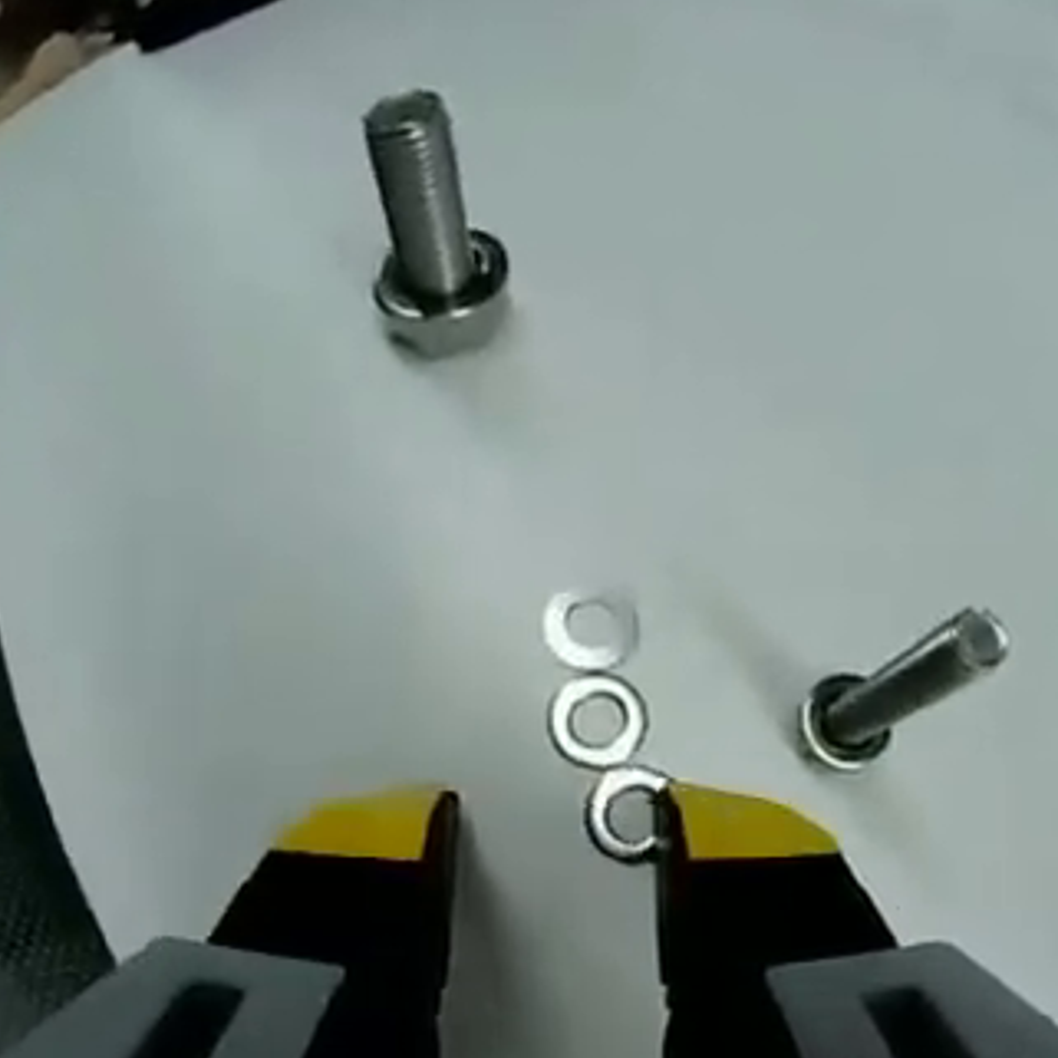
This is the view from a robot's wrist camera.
To grasp the washer at x=594, y=687, the gripper must open about 0.019 metres.
The camera sees the washer at x=594, y=687 at a depth of 0.136 metres.
